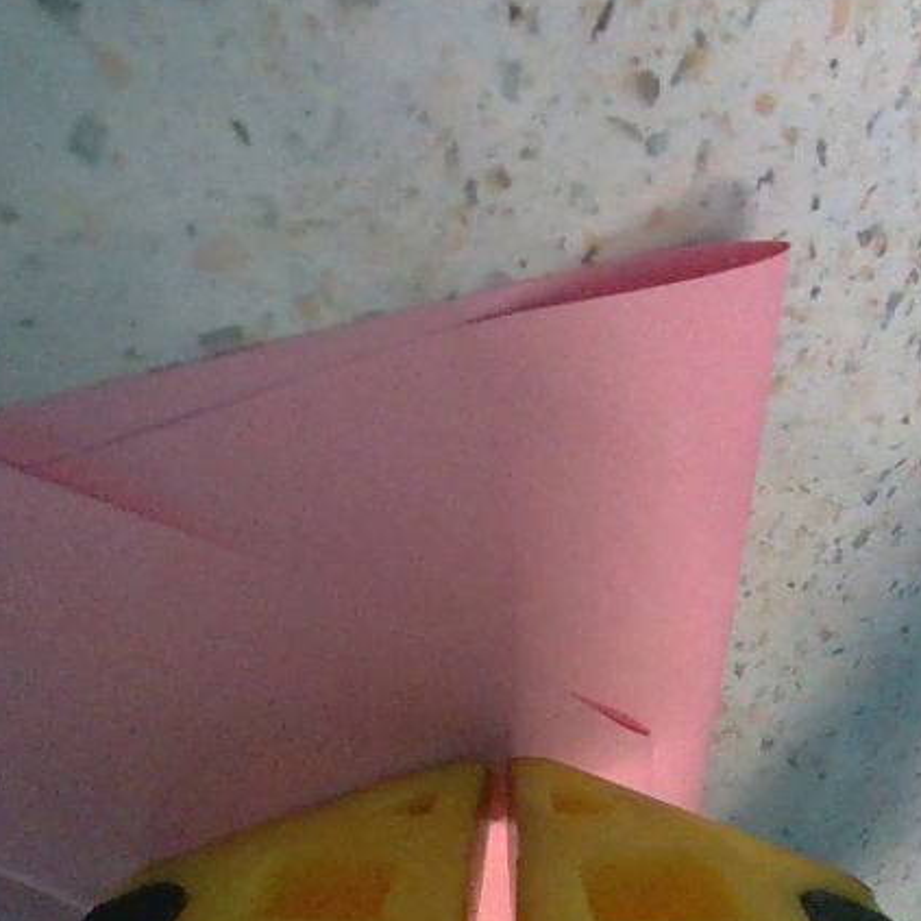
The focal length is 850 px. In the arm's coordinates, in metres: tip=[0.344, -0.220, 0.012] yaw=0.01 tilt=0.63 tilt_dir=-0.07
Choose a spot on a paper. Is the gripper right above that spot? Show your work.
Paper: at (262, 582)
Spot straight below the gripper: (486, 802)
Error right in the image ≈ -0.021 m
Error up in the image ≈ 0.039 m
Image right, in the arm's axes = (cos(yaw), sin(yaw)) = (cos(0.01), sin(0.01)) = (1.000, 0.010)
Image up, in the arm's axes = (-sin(yaw), cos(yaw)) = (-0.010, 1.000)
Move = error right × image right + error up × image up = -0.021 × (1.000, 0.010) + 0.039 × (-0.010, 1.000) = (-0.021, 0.039) m
New position = tip + move = (0.344, -0.220) + (-0.021, 0.039) = (0.323, -0.181) m
Distance to move = √((-0.021)² + 0.039²) = 0.044 m
Lined up (within 0.02 m)? 0.044 ≥ 0.02, so no
